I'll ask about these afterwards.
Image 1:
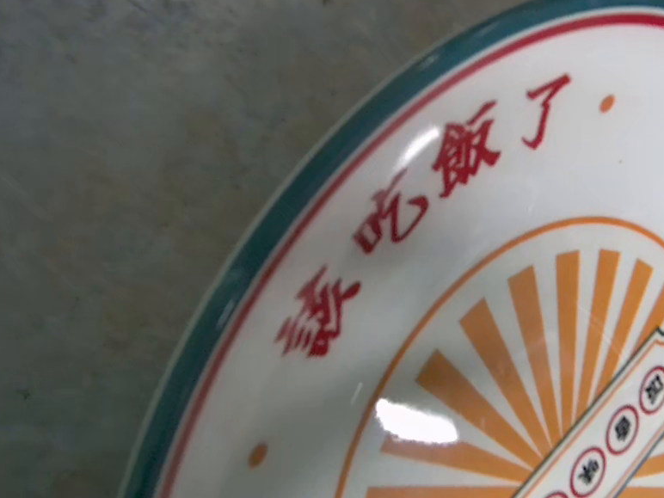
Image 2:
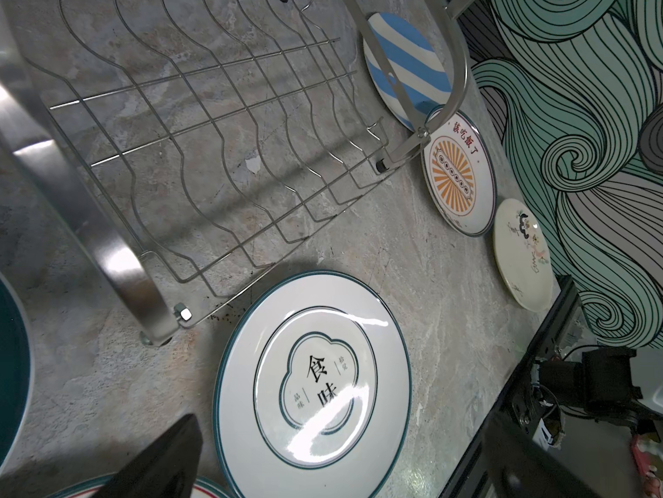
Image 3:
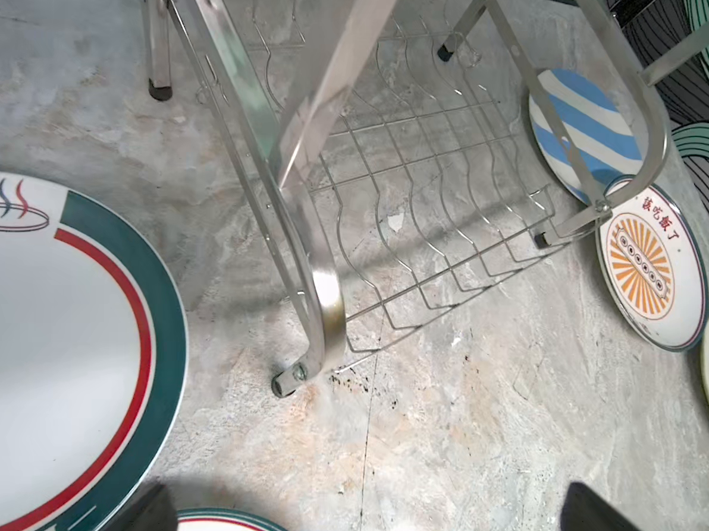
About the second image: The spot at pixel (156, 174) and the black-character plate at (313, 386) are 0.220 m apart.
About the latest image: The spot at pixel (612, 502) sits 0.353 m from the camera.
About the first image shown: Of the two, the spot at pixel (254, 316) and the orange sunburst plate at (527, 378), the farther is the orange sunburst plate at (527, 378).
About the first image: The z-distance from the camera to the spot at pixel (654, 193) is 0.123 m.
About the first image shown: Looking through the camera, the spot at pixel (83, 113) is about 0.090 m away.
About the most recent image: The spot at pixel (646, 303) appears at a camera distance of 0.452 m.
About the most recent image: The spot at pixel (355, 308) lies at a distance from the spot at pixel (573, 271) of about 0.266 m.
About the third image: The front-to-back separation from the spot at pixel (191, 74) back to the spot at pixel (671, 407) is 0.095 m.
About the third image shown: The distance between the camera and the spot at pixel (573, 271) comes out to 0.431 m.
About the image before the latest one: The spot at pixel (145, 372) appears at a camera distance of 0.214 m.
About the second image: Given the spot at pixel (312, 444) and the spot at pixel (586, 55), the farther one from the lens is the spot at pixel (586, 55).
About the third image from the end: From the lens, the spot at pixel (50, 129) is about 0.089 m away.
